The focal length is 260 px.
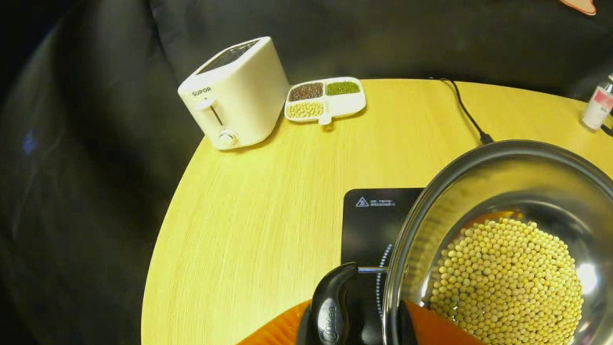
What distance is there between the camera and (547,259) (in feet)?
0.44

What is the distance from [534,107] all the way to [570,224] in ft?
1.40

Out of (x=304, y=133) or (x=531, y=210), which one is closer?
(x=531, y=210)

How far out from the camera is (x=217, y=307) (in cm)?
24.6

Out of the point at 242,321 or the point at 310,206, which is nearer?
the point at 242,321

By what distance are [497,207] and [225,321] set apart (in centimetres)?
32.0

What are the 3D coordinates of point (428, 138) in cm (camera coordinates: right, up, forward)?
(19.2, 6.7, 36.4)

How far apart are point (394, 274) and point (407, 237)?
0.03 metres

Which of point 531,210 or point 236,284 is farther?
point 236,284

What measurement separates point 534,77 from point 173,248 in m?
0.87

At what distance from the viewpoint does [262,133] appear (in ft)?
1.32

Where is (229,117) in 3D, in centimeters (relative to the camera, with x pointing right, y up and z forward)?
(-11.7, 9.3, 35.6)

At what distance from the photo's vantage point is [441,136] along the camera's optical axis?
36.1 cm

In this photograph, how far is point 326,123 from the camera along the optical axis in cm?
39.9

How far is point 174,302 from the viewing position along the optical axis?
0.26 meters

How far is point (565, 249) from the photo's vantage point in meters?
0.13

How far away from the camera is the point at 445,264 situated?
0.16 m

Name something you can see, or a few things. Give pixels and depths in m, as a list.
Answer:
- cooktop (369, 213): 0.243 m
- pot (518, 264): 0.141 m
- toaster (235, 92): 0.331 m
